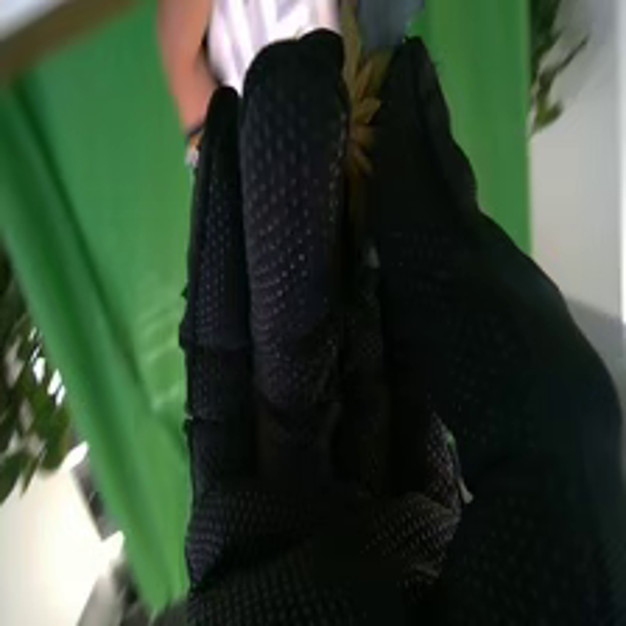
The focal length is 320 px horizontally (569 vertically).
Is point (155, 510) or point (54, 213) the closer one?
point (54, 213)

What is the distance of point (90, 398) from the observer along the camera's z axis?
1231mm

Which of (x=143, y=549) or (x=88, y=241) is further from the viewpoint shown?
(x=143, y=549)

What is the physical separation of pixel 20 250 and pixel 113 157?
342 millimetres

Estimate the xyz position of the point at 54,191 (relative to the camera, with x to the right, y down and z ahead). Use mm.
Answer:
(-894, -229, 1068)

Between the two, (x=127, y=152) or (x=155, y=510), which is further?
(x=155, y=510)

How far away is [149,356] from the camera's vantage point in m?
1.229

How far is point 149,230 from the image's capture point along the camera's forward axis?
3.674 feet

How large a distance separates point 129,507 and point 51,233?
734 mm

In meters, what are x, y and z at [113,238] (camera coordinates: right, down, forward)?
(-0.718, -0.143, 1.109)

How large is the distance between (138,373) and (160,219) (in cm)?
37.1

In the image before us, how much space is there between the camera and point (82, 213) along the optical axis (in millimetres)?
1082

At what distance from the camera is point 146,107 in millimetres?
1029

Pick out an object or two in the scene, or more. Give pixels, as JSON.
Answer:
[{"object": "yellow flower", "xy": [364, 124]}]

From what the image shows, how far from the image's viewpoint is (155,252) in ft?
3.741

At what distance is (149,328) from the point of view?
119.9 centimetres

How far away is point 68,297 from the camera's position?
1124 millimetres

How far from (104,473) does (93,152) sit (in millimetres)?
784
